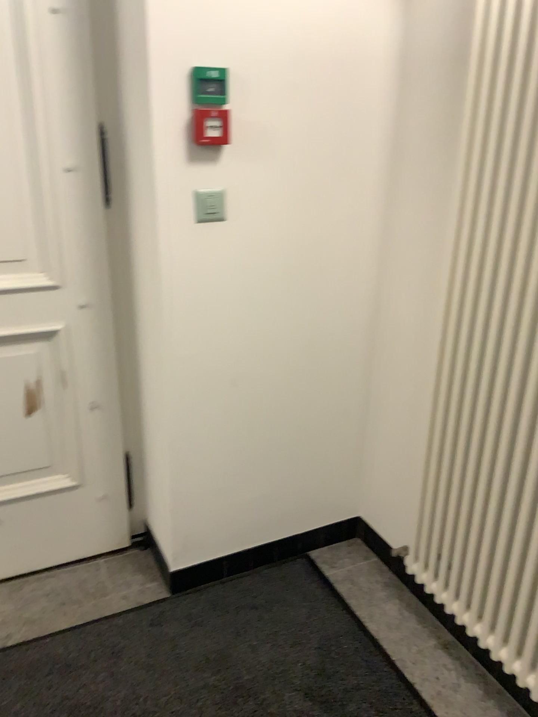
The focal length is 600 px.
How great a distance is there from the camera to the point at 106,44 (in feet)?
5.58

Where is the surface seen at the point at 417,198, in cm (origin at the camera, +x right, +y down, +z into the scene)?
(44, -45, 178)

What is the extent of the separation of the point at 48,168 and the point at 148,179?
31 cm

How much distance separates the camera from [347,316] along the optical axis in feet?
6.58

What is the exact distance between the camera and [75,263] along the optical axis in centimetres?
183

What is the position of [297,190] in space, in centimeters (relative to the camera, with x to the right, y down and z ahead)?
(9, -48, 178)

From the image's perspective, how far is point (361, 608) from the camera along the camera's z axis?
197cm

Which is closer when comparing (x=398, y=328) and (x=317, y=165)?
(x=317, y=165)

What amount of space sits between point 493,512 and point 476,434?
0.20 metres

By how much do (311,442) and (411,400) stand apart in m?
0.39

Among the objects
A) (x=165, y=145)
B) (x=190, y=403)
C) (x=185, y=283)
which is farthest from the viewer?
(x=190, y=403)

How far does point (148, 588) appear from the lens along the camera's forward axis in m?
2.05

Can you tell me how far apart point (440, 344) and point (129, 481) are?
49.3 inches

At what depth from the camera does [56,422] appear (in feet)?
6.52

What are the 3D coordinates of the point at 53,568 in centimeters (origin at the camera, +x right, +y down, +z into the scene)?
(-77, 78, 213)

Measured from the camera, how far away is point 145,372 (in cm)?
197

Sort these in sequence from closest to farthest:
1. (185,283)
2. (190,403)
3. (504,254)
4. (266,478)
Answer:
(504,254) → (185,283) → (190,403) → (266,478)

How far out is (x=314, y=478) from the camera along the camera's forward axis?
2.17 meters

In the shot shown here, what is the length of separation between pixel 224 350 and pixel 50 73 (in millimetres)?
912

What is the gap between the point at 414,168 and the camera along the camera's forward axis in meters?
1.77

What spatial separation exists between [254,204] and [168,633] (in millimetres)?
1339

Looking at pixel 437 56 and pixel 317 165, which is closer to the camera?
pixel 437 56
